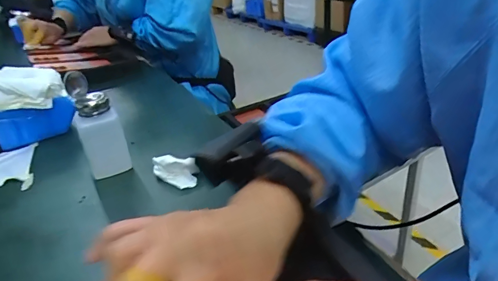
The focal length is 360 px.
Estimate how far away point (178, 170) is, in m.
0.444
